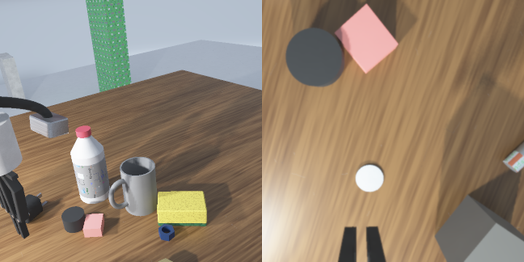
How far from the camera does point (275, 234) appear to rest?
23.1cm

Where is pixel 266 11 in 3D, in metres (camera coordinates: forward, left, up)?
(0.200, 0.108, 0.103)

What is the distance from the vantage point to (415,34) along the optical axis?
0.715 ft

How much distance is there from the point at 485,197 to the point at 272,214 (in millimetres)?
203

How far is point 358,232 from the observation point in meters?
0.24

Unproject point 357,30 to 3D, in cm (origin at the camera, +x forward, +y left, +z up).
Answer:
(19.3, 2.8, 7.8)

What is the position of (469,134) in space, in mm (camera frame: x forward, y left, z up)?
(237, -68, -3)

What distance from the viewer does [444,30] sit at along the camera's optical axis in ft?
0.72

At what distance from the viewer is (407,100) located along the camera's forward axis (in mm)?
226

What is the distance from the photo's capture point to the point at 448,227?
23.9cm

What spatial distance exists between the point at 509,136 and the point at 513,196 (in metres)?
0.06

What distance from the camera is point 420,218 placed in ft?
0.80

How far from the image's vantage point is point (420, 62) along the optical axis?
0.22m

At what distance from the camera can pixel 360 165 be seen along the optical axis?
0.23 metres
